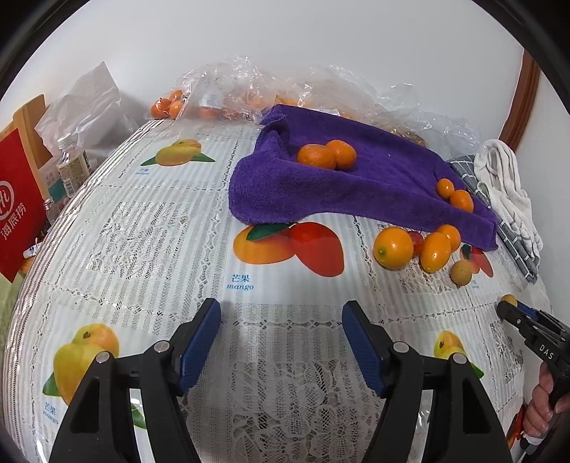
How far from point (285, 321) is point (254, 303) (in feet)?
0.069

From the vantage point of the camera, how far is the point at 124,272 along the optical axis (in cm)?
12.0

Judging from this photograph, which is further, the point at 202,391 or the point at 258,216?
the point at 258,216

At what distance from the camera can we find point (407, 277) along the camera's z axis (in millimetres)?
161

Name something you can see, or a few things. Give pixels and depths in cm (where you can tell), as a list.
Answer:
- red box (20, 203)
- bottle (73, 167)
- purple towel (356, 178): 17.2 cm

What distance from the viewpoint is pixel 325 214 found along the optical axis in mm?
190

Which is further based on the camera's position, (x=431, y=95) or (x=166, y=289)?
(x=431, y=95)

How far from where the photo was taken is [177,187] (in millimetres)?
183

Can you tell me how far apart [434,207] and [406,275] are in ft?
0.290

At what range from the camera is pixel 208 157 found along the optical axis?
22.3 centimetres

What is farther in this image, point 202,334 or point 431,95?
point 431,95

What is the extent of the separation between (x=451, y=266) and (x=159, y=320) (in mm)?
263

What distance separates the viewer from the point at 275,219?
0.168m

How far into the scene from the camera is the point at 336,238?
0.175 metres

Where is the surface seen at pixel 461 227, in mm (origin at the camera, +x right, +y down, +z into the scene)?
(220, -25, 202)

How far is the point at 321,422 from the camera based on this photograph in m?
0.084

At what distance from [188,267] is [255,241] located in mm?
52

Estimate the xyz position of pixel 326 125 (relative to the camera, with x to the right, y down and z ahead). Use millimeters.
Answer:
(70, -194, 304)
